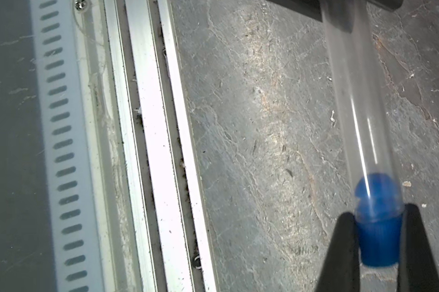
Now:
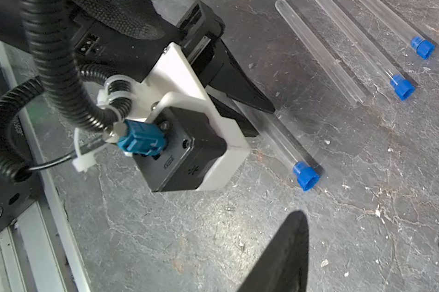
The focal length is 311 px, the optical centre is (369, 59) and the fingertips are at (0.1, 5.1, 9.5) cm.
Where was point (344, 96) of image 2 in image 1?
out of view
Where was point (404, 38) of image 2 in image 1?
out of view
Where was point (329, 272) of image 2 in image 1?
[408, 193]
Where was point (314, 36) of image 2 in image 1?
out of view
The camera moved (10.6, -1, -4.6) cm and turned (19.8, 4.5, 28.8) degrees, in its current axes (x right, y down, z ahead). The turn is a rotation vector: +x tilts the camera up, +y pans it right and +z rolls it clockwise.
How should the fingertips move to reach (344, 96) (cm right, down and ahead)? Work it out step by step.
In image 1: out of view, so can't triangulate
Depth ≈ 30.1 cm
Right of the camera ≈ -2.4 cm
Down from the camera ≈ 3.4 cm
Offset = (right, down, depth) - fingertips = (-2.4, 3.4, 30.1) - (0.1, 5.1, 9.5) = (-2.5, -1.7, 20.6) cm
Between the fingers? no
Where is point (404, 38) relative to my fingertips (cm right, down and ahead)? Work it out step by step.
In image 1: out of view, so can't triangulate
Depth ≈ 30.9 cm
Right of the camera = (x - centre x) · depth / focal length = (404 - 369) · 30.9 / 311 = 3.5 cm
Down from the camera = (y - centre y) · depth / focal length = (38 - 59) · 30.9 / 311 = -2.1 cm
Offset = (right, down, depth) - fingertips = (3.5, -2.1, 30.9) - (0.1, 5.1, 9.5) = (3.4, -7.2, 21.4) cm
Between the fingers? no
